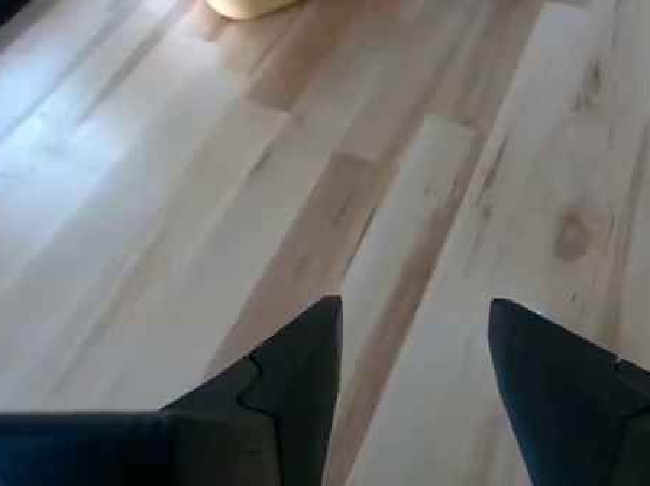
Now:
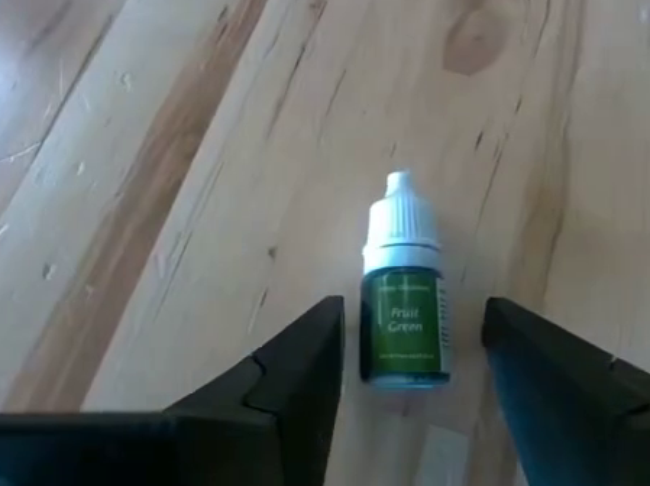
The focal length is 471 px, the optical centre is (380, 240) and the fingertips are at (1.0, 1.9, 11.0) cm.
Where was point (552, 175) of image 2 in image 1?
[611, 321]
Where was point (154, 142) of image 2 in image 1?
[403, 278]
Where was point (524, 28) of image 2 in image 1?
[598, 238]
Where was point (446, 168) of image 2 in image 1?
[555, 311]
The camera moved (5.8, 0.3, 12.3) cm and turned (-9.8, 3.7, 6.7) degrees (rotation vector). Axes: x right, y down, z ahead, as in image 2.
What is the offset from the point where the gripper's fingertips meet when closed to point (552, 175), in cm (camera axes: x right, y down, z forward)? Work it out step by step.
Match in image 1: (611, 321)
Lens distortion: small
Corrected for the turn = (611, 321) rotated by (9.8, -3.7, -6.7) degrees = (575, 214)
Parallax in y = 214 - 175 = 39 px
Pixels from centre = 214 - 240 = -26 px
Depth = (focal length × move down - pixels from centre × move ahead) / parallax = (471 × 0.3 - (-26) × 12.3) / 39 = (141.3 - (-319.8)) / 39 = 461.1 / 39 = 11.8 cm
Right of the camera = (x - centre x) × depth / focal length = (552 - 380) × 11.8 / 471 = 4.3 cm
Down from the camera = (y - centre y) × depth / focal length = (175 - 240) × 11.8 / 471 = -1.6 cm
Offset = (right, down, depth) - fingertips = (4.3, -1.6, 11.8) - (1.0, 1.9, 11.0) = (3.3, -3.5, 0.8) cm
Would closing now pinch that exact spot? no
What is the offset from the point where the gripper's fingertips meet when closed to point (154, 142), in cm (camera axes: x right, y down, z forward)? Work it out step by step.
Match in image 1: (403, 278)
Lens distortion: small
Corrected for the turn = (403, 278) rotated by (9.8, -3.7, -6.7) degrees = (372, 196)
Parallax in x = 372 - 154 = 218 px
Pixels from centre = 372 - 380 = -8 px
Depth = (focal length × move right - pixels from centre × move ahead) / parallax = (471 × 5.8 - (-8) × 12.3) / 218 = (2731.8 - (-98.4)) / 218 = 2830.2 / 218 = 13.0 cm
Right of the camera = (x - centre x) × depth / focal length = (154 - 380) × 13.0 / 471 = -6.2 cm
Down from the camera = (y - centre y) × depth / focal length = (142 - 240) × 13.0 / 471 = -2.7 cm
Offset = (right, down, depth) - fingertips = (-6.2, -2.7, 13.0) - (1.0, 1.9, 11.0) = (-7.2, -4.6, 2.0) cm
Would closing now pinch that exact spot? no
